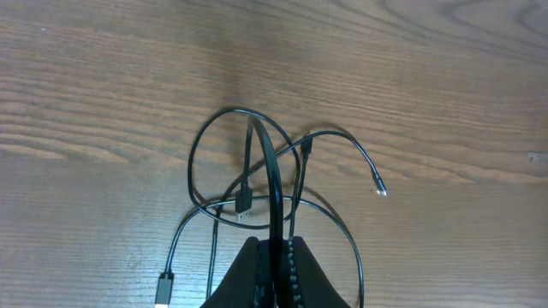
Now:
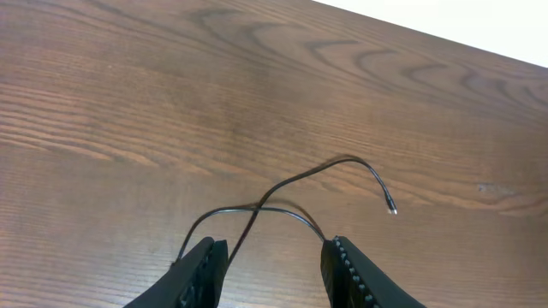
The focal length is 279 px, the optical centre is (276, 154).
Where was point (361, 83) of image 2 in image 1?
[386, 30]
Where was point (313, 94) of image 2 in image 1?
[324, 49]
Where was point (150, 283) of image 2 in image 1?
[134, 304]
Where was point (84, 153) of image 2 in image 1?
[27, 153]
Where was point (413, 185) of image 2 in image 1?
[450, 160]
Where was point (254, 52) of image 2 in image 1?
out of view
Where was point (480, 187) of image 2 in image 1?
[532, 157]
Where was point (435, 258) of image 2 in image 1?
[473, 246]
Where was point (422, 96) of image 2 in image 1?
[465, 42]
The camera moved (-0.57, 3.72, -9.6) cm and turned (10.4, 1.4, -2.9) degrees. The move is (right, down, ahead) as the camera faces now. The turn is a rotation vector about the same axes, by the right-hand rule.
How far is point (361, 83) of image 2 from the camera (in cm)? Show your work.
In image 1: (386, 30)
Lens distortion: small
Without the rotation = (386, 30) rotated by (-10.4, -1.4, 2.9) degrees = (377, 93)
Parallax in x = 377 - 361 = 16 px
Pixels from centre = 377 - 276 = 101 px
Depth = (focal length * move right - pixels from centre * move ahead) / parallax = (279 * (-0.57) - 101 * (-9.6)) / 16 = (-159.03 - (-969.6)) / 16 = 810.57 / 16 = 50.7 cm
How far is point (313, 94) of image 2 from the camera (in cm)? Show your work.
In image 1: (324, 49)
Lens distortion: small
Without the rotation = (324, 49) rotated by (-10.4, -1.4, 2.9) degrees = (319, 106)
Parallax in y = 106 - 94 = 12 px
Pixels from centre = 106 - 154 = -48 px
Depth = (focal length * move down - pixels from centre * move ahead) / parallax = (279 * 3.72 - (-48) * (-9.6)) / 12 = (1037.88 - 460.8) / 12 = 577.08 / 12 = 48.1 cm
